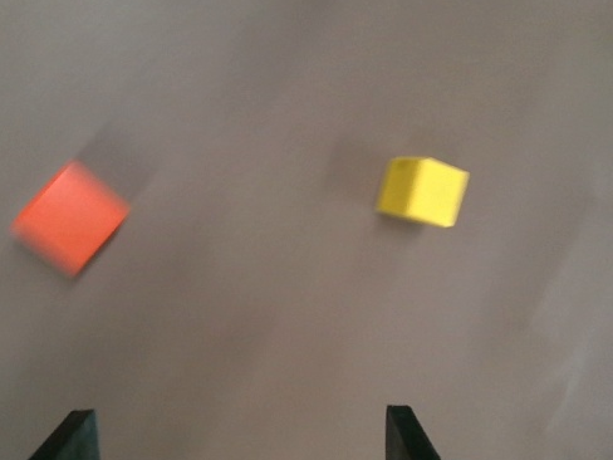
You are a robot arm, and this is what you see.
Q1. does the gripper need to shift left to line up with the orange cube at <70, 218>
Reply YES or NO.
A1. YES.

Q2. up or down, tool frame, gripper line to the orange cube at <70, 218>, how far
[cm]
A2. Estimate: 5.8 cm up.

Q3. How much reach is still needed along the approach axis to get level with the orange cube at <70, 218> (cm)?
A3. I'd say 15.3 cm.

